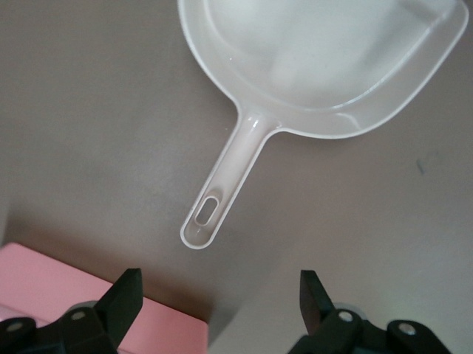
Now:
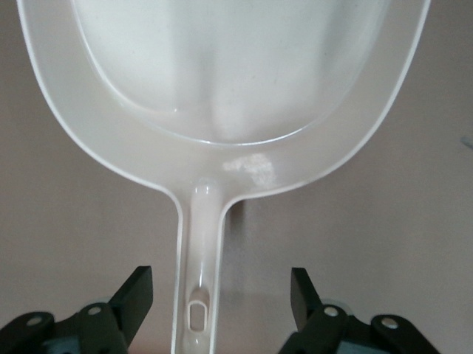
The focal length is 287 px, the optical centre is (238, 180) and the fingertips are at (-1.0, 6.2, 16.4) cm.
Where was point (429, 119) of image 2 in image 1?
[406, 138]
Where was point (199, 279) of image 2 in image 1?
[219, 183]
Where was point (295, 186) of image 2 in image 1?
[318, 137]
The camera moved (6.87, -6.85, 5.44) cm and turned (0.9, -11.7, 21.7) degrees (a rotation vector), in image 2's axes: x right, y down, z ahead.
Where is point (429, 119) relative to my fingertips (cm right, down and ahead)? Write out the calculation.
Same point in image 1: (406, 138)
Lens distortion: small
Corrected for the turn = (406, 138) rotated by (-0.9, 11.7, -21.7) degrees = (461, 57)
Disparity in y = 57 − 119 = -62 px
Pixels from centre = 57 − 180 = -123 px
Depth = (focal length × move down − pixels from centre × move ahead) / disparity = (287 × (-6.85) − (-123) × 5.44) / (-62) = (-1965.95 − (-669.12)) / (-62) = -1296.83 / (-62) = 20.9 cm
Right of the camera = (x − centre x) × depth / focal length = (429 − 238) × 20.9 / 287 = 13.9 cm
Down from the camera = (y − centre y) × depth / focal length = (119 − 180) × 20.9 / 287 = -4.4 cm
From the fingertips = (right, down, depth) − fingertips = (13.9, -4.4, 20.9) − (-1.0, 6.2, 16.4) = (14.9, -10.6, 4.5) cm
Between the fingers? no
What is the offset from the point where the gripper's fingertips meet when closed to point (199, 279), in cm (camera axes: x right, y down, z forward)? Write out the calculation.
Same point in image 1: (219, 183)
Lens distortion: small
Corrected for the turn = (219, 183) rotated by (-0.9, 11.7, -21.7) degrees = (280, 183)
Disparity in y = 183 − 279 = -96 px
Pixels from centre = 183 − 180 = 3 px
Depth = (focal length × move down − pixels from centre × move ahead) / disparity = (287 × (-6.85) − 3 × 5.44) / (-96) = (-1965.95 − 16.32) / (-96) = -1982.27 / (-96) = 20.6 cm
Right of the camera = (x − centre x) × depth / focal length = (199 − 238) × 20.6 / 287 = -2.8 cm
Down from the camera = (y − centre y) × depth / focal length = (279 − 180) × 20.6 / 287 = 7.1 cm
From the fingertips = (right, down, depth) − fingertips = (-2.8, 7.1, 20.6) − (-1.0, 6.2, 16.4) = (-1.8, 0.9, 4.2) cm
Between the fingers? no
